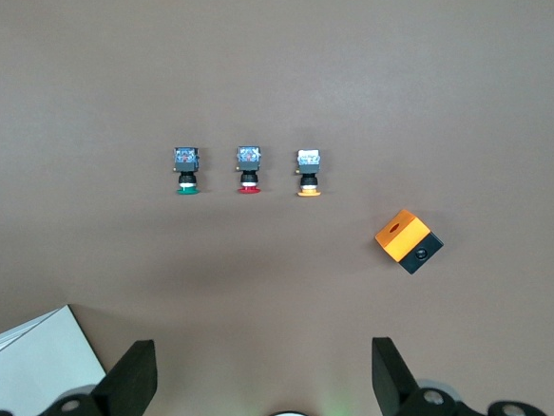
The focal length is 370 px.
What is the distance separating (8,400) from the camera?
51.6 centimetres

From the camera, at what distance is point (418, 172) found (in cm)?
62.4

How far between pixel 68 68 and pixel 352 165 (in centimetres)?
50.6

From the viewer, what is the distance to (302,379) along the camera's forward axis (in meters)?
0.71

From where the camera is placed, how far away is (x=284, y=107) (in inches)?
24.35

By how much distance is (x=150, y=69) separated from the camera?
2.034 feet

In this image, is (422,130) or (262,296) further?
(262,296)

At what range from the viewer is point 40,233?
0.68 m

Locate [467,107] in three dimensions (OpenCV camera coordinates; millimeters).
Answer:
(316, -167, 600)

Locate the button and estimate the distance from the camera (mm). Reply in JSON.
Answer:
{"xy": [186, 169], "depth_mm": 618}

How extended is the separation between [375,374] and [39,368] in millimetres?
629

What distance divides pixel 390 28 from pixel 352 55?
0.239 feet

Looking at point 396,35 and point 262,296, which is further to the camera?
point 262,296

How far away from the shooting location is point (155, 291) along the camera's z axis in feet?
2.27

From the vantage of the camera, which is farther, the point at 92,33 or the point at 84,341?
the point at 84,341

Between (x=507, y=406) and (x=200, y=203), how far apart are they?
0.60 meters

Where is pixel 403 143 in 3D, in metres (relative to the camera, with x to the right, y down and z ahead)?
(0.215, -0.109, 0.617)

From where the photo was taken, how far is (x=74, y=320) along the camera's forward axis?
2.297 feet
